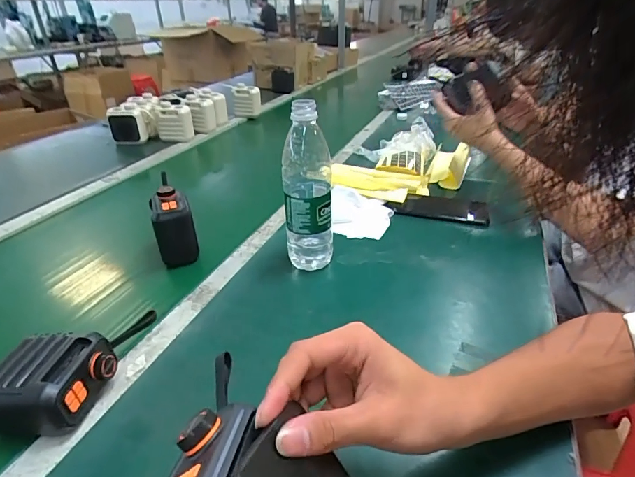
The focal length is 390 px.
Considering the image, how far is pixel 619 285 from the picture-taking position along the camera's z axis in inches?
28.50

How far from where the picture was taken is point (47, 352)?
1.196 feet

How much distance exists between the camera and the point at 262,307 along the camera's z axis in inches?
19.24

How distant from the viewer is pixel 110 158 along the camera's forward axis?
1.002m

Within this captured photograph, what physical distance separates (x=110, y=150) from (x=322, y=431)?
1.026m

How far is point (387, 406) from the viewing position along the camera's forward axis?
0.781 feet

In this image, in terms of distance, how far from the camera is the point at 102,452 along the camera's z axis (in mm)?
334

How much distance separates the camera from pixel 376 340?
10.19 inches

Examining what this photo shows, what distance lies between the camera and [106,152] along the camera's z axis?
101.9cm

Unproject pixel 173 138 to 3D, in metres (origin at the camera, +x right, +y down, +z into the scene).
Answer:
(-0.390, -0.270, 1.055)

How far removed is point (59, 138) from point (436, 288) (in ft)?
3.519

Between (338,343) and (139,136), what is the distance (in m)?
0.972

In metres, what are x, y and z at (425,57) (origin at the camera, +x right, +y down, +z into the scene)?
(0.510, -0.858, 1.867)

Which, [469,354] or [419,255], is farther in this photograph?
[419,255]

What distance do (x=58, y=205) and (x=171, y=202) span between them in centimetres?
33.2

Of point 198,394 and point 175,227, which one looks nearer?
point 198,394

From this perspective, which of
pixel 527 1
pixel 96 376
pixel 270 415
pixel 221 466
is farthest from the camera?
pixel 527 1

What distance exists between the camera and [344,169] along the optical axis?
793mm

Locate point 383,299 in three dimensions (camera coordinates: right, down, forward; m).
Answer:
(0.085, 0.079, 0.508)

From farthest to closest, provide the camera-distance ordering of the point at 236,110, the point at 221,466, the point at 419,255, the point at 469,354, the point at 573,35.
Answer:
the point at 236,110, the point at 573,35, the point at 419,255, the point at 469,354, the point at 221,466

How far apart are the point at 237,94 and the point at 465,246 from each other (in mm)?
906

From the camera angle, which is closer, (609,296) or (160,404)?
(160,404)

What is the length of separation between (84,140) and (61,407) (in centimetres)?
93.8
